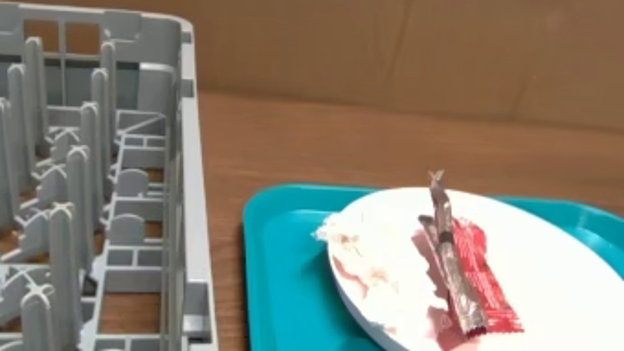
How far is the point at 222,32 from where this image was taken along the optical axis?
0.575 m

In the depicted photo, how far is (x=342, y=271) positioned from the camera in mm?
348

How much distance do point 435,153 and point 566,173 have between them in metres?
0.120

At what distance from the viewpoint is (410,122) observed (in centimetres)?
61.7

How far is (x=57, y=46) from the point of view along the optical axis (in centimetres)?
47.0

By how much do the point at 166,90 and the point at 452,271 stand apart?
270 mm

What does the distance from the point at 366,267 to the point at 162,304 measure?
0.116m

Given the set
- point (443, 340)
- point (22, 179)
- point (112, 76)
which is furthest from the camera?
point (112, 76)

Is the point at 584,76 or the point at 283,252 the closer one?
the point at 283,252

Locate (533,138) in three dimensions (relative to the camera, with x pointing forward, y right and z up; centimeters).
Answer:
(63.5, 22.2, 3.7)

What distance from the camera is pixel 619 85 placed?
65.6 cm

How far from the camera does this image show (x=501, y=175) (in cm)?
55.0

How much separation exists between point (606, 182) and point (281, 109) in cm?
30.6

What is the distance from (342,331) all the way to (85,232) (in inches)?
5.98

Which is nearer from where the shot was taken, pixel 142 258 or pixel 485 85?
pixel 142 258

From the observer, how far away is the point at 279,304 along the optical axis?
1.147 ft

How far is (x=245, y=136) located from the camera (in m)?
0.530

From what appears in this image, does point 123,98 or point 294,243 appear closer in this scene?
point 294,243

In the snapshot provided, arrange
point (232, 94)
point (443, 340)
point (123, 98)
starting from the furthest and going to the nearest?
point (232, 94) > point (123, 98) > point (443, 340)

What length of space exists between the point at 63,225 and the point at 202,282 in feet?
0.249

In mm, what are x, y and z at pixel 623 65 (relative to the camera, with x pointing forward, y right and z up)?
(643, 314, 112)

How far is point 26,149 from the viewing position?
38.9 centimetres

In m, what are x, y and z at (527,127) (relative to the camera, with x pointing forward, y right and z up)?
(0.657, 0.225, 0.050)
